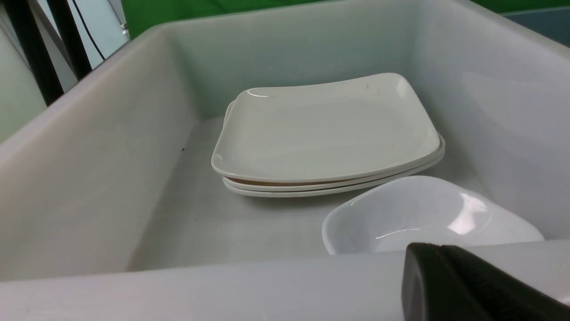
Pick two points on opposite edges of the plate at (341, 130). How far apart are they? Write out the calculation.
Physical size: about 23.8 cm
Opposite edges: (216, 143), (429, 119)
Apparent size = sqrt((429 - 216)^2 + (143 - 119)^2) = 214 px
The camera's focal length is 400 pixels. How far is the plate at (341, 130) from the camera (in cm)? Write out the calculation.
Depth = focal length * physical size / apparent size = 400 * 23.8 / 214 = 44.5 cm
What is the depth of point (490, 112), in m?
0.372
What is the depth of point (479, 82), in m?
0.391
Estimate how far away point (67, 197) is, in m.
0.296
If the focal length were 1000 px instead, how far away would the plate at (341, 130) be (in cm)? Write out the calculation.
Depth = focal length * physical size / apparent size = 1000 * 23.8 / 214 = 111.2 cm
